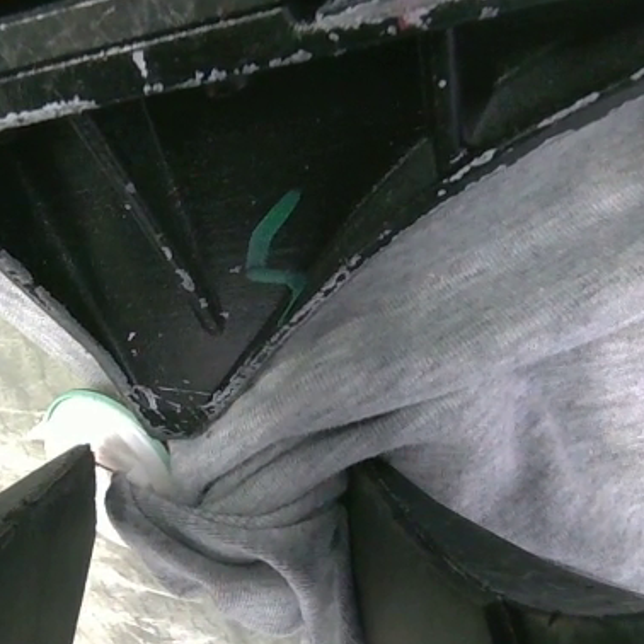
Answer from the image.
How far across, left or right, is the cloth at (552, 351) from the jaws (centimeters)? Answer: Right: 5.8 cm
